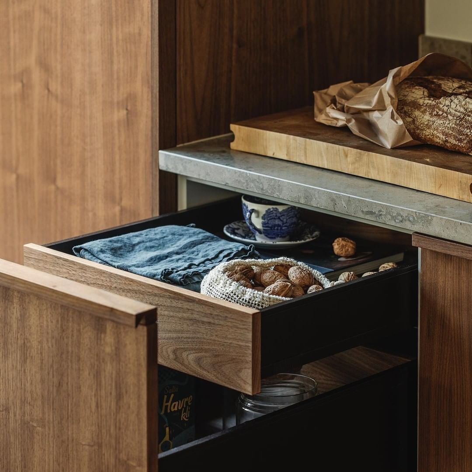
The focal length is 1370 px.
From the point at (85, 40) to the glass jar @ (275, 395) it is 72 centimeters.
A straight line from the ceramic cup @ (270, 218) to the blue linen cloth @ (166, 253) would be 22 centimeters long.
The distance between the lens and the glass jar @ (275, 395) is 196 centimeters.
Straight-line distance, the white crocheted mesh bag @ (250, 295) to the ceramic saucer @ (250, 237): 38 centimeters.
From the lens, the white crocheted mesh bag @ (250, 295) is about 179 centimeters away.
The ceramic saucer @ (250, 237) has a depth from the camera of 216 centimeters.
